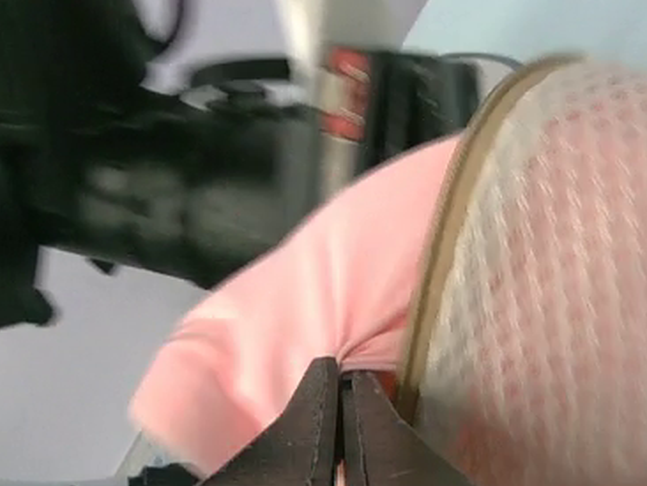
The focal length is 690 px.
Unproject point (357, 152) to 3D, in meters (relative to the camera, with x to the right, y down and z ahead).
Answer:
(0.009, -0.022, 0.175)

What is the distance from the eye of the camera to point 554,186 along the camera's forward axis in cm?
13.7

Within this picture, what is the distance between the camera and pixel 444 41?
645mm

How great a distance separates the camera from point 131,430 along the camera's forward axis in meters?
0.793

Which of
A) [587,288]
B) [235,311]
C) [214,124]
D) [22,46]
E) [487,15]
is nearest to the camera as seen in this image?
[587,288]

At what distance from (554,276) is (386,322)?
3.4 cm

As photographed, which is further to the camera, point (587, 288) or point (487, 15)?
point (487, 15)

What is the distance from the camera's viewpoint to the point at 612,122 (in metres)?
0.146

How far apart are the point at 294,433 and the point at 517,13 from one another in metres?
0.555

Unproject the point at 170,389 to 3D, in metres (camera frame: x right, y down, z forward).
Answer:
(-0.034, 0.033, 0.153)

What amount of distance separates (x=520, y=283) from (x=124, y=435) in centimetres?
74.5

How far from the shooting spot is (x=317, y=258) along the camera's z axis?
0.151 metres

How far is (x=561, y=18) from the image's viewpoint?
0.539 m

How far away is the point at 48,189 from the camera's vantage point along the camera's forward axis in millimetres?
224

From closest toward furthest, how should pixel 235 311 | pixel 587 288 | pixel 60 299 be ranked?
pixel 587 288 < pixel 235 311 < pixel 60 299

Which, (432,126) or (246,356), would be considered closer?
(246,356)

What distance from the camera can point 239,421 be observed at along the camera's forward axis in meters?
0.148

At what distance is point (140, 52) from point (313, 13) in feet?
0.201

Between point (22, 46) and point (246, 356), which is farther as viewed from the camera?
point (22, 46)

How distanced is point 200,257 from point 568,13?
43.4 cm

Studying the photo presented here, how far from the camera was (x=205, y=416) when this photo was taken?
0.149 metres

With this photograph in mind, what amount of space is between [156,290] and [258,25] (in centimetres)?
29.0

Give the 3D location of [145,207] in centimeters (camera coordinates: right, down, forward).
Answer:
(-5.3, -1.0, 21.1)
